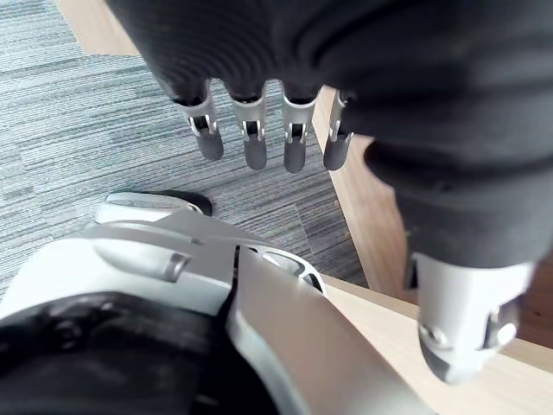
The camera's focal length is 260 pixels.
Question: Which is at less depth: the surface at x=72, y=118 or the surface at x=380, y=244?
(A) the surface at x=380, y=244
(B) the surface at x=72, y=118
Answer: (B) the surface at x=72, y=118

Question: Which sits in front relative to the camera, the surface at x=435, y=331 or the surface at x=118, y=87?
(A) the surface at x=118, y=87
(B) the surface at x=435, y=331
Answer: (B) the surface at x=435, y=331

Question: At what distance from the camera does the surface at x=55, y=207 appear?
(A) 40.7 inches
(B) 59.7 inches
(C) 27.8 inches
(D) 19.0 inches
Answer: (D) 19.0 inches

